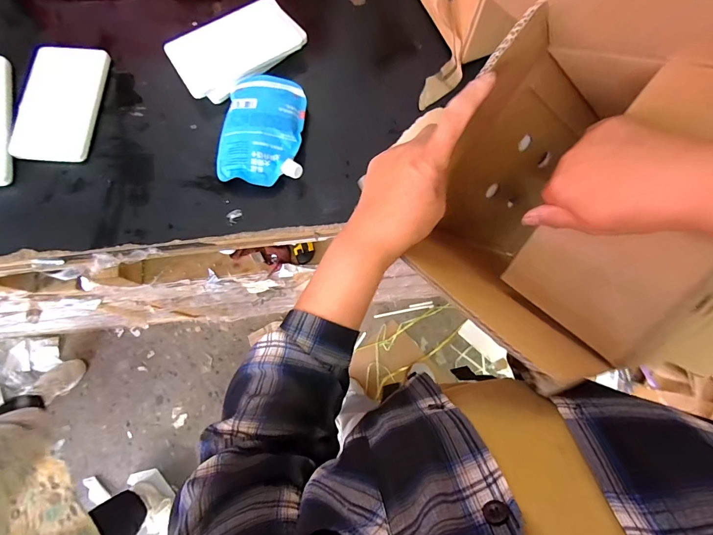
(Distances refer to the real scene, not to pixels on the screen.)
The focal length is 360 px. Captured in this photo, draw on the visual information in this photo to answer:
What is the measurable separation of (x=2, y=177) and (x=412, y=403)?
0.763m

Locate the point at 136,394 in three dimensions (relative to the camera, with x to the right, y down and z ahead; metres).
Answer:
(-0.777, 0.447, 1.285)

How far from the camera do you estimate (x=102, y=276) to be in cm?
65.2

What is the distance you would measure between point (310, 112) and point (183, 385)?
1.120 meters

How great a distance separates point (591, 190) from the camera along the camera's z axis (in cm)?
28.7

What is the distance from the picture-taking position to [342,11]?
72.0 cm

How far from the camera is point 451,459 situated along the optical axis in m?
0.217

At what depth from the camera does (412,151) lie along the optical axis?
1.023 ft

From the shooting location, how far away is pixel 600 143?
285 mm

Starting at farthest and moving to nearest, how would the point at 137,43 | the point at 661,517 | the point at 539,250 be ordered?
the point at 137,43
the point at 539,250
the point at 661,517

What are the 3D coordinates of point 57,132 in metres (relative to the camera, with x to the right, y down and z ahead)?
(-0.522, -0.235, 0.635)

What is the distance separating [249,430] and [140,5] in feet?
2.763

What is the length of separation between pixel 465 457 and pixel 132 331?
1.400m

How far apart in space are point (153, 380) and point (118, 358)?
0.467 feet

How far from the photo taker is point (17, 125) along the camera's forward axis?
2.065 feet

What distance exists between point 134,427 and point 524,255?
4.653ft

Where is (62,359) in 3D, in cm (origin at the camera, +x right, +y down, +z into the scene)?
(-107.0, 33.7, 132.8)

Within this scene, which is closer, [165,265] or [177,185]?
[177,185]

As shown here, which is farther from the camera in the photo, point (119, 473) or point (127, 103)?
point (119, 473)

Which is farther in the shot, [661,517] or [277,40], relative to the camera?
[277,40]

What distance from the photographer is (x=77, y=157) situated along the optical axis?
24.96 inches

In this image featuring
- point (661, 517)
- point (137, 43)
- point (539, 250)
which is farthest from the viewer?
point (137, 43)

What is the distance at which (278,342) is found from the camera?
305mm
